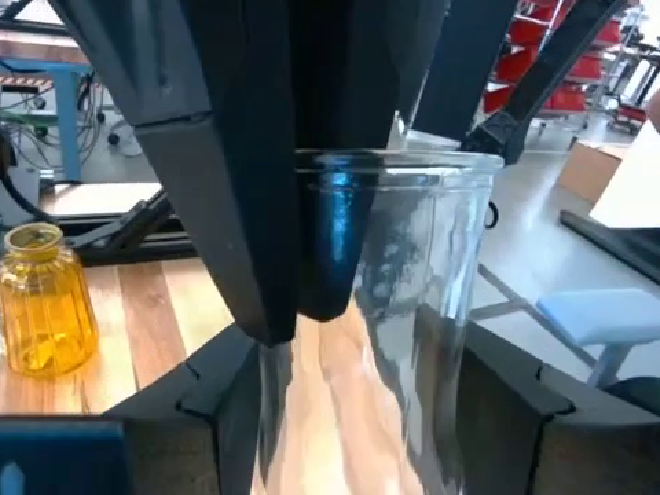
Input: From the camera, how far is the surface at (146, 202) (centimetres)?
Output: about 44.9 cm
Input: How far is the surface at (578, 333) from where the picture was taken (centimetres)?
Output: about 63.6 cm
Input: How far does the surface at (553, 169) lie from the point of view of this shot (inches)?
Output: about 151.3 in
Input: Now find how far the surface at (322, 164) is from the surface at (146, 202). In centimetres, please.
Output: about 42.6 cm
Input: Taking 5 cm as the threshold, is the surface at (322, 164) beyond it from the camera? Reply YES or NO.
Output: YES
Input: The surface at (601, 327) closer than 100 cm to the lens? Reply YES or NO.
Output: YES
